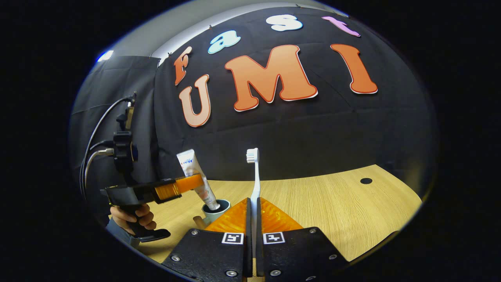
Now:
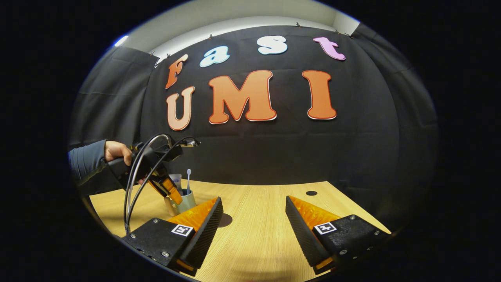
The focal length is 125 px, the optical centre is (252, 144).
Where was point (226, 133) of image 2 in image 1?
[258, 121]
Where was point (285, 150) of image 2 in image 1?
[332, 133]
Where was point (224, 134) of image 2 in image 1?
[256, 122]
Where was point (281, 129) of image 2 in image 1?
[324, 108]
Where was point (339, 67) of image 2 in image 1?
[360, 42]
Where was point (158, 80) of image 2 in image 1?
[165, 79]
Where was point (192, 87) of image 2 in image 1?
[206, 76]
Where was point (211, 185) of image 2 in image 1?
[246, 184]
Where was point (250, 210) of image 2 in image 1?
[306, 213]
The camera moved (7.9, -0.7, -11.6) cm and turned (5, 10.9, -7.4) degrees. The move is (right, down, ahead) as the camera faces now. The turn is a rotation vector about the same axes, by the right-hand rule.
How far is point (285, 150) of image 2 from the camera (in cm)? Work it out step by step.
In image 1: (332, 133)
Lens distortion: too large to triangulate
Depth ≈ 60.3 cm
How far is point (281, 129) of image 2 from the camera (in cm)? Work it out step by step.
In image 1: (324, 108)
Lens distortion: too large to triangulate
Depth ≈ 58.9 cm
